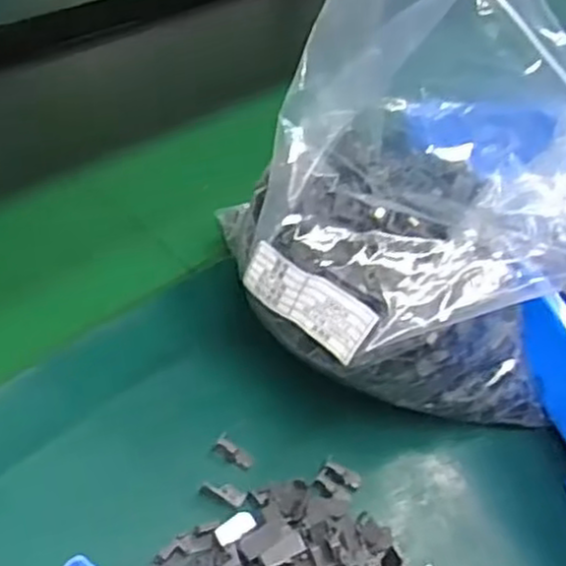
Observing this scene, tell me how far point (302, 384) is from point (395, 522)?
95 mm

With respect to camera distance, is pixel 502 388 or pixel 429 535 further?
pixel 502 388

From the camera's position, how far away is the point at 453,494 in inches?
16.82

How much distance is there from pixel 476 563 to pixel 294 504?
10.5 cm

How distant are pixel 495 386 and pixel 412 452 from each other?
6.0cm

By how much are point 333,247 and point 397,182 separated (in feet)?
0.266

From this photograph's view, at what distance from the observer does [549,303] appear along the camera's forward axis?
440mm

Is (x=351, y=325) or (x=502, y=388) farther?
(x=502, y=388)

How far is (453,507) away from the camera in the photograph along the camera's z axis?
1.389 feet

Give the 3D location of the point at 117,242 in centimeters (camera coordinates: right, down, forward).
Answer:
(-11.7, -2.8, 52.0)

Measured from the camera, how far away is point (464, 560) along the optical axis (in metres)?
0.403

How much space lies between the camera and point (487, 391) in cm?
44.5

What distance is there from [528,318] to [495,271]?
3.82 inches

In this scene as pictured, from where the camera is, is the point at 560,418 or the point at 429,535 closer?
the point at 429,535

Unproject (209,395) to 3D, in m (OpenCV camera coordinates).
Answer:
(-0.042, 0.063, 0.419)

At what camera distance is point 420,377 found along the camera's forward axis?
40.9 cm

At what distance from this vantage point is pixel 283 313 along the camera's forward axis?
0.397 metres

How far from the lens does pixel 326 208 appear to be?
0.423 meters

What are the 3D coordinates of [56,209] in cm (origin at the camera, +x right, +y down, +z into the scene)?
(-16.5, -5.3, 53.3)

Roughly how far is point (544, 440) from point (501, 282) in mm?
146

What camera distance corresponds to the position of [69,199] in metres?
0.542
